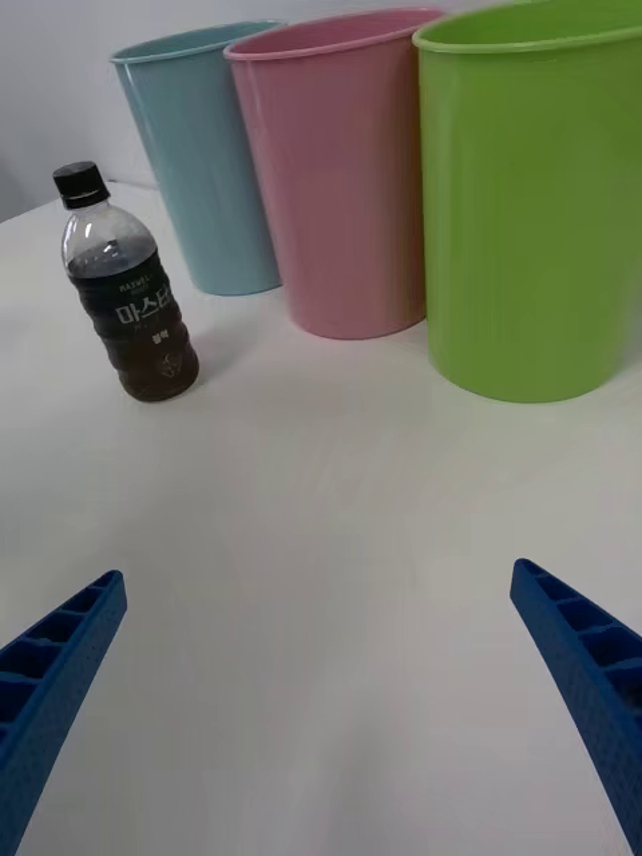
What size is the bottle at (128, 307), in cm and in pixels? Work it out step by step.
Real span ≈ 18.0 cm
Opposite edges: (76, 163), (162, 399)
Apparent span = √((162 - 76)² + (399 - 163)²) = 251 px
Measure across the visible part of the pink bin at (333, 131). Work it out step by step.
Real span ≈ 26.1 cm
Opposite edges: (330, 19), (380, 335)
Apparent span = √((380 - 330)² + (335 - 19)²) = 320 px
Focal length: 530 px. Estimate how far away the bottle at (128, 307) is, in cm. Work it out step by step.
Distance from the camera = focal length × real span / apparent span = 530 × 18.0 / 251 = 38.0 cm
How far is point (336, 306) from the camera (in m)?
0.45
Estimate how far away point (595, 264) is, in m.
0.31
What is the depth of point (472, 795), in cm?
21.1
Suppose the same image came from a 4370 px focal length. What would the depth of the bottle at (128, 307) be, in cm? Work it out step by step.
Distance from the camera = focal length × real span / apparent span = 4370 × 18.0 / 251 = 313.4 cm
